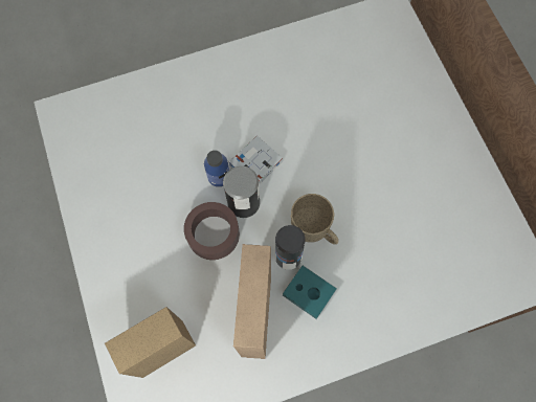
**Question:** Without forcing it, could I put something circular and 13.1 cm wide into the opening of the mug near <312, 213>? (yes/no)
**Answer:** no

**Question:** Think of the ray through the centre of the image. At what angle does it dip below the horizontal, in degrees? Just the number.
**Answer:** 71

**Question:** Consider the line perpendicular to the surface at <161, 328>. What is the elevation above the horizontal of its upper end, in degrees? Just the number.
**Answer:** 90

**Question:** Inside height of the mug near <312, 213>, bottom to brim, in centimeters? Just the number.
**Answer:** 6.2

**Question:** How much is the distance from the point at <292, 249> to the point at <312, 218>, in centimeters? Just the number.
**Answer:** 16.8

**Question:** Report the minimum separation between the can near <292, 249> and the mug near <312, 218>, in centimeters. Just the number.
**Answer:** 1.4

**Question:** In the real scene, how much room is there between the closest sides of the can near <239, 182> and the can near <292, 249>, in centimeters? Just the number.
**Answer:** 8.5

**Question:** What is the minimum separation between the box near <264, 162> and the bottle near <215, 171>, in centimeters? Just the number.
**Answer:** 0.9

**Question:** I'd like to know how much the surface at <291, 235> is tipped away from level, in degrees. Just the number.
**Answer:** 0

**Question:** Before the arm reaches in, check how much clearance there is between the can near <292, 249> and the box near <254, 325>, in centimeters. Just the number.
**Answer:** 2.5

